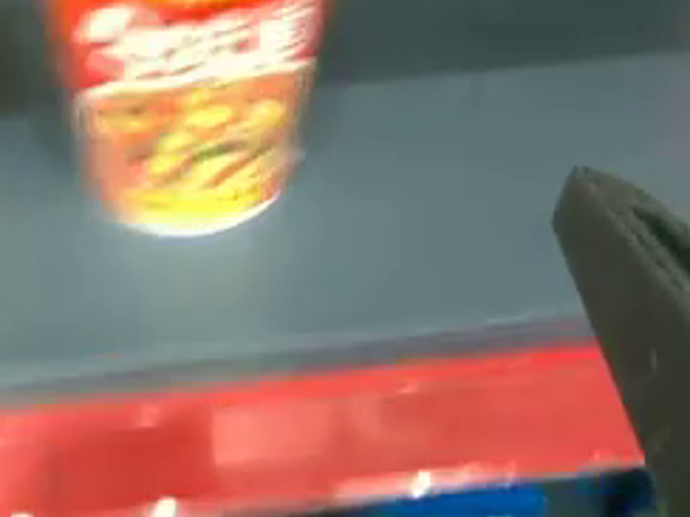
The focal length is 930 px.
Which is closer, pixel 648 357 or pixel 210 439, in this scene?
pixel 648 357

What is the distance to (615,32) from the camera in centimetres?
41.7

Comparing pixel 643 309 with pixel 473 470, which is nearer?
pixel 643 309

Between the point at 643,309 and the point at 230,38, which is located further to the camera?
the point at 230,38

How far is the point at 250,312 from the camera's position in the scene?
11.02 inches

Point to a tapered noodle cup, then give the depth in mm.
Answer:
[185, 9], 231 mm

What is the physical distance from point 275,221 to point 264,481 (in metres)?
0.084

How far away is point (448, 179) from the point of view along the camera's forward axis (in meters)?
0.336

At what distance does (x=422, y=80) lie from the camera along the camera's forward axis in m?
0.378

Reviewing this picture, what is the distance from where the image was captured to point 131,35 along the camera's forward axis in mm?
237

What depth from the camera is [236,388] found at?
0.268 meters

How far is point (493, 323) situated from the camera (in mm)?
291

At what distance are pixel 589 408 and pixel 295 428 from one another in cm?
9.1

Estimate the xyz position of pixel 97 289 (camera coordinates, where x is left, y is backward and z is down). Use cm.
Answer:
(7.6, -27.8, 1.0)

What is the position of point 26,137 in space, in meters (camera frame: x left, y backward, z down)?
(0.116, -0.326, -0.045)

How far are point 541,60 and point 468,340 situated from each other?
15.5 centimetres

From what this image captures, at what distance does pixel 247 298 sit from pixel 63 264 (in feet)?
0.195

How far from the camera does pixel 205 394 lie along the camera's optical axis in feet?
0.871
